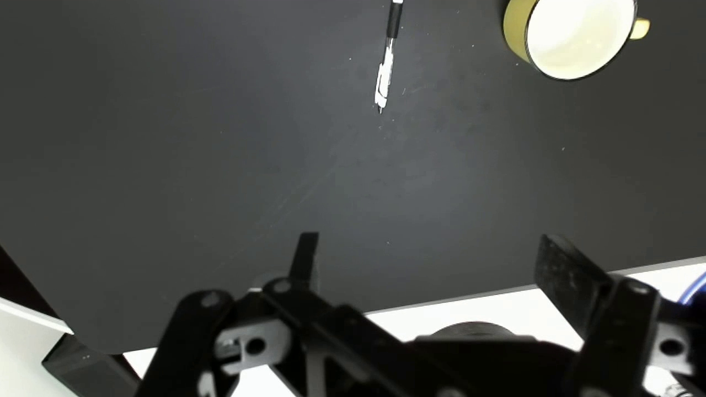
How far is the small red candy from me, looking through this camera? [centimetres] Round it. Small red candy not visible.
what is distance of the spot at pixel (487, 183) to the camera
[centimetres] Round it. 54 cm.
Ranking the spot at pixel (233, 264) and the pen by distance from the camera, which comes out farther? The spot at pixel (233, 264).
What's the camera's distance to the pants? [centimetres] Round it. Pants not visible.
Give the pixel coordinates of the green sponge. Can't see any green sponge.
